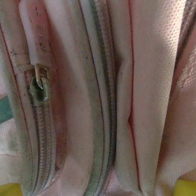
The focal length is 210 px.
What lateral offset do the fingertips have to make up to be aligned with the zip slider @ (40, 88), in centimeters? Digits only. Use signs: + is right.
-2.7
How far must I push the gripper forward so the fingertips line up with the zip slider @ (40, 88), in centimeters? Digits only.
2.7
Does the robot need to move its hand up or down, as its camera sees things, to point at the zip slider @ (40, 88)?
up
